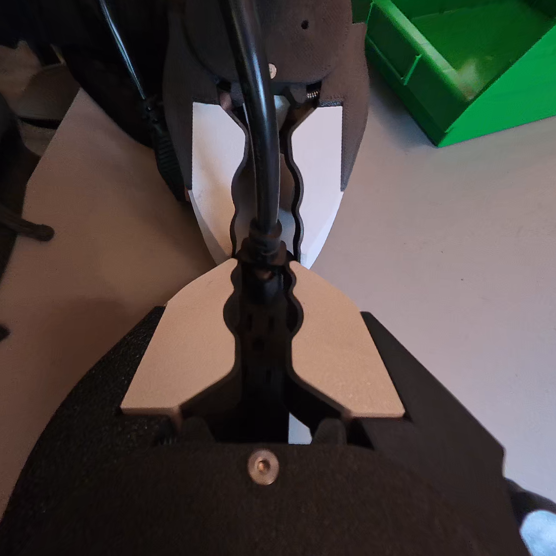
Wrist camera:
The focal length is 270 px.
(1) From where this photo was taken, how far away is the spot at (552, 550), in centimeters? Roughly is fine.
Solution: Relative to the camera, the spot at (552, 550) sits at a depth of 11 cm.
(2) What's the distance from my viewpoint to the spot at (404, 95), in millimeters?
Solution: The depth of the spot at (404, 95) is 261 mm.
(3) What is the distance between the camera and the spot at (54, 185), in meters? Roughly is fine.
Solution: Along the camera's viewing axis, the spot at (54, 185) is 0.20 m out.
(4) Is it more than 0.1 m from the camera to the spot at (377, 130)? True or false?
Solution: true
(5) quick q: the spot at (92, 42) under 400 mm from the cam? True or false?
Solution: true
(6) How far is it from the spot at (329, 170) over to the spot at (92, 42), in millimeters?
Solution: The estimated distance from the spot at (92, 42) to the spot at (329, 170) is 258 mm.
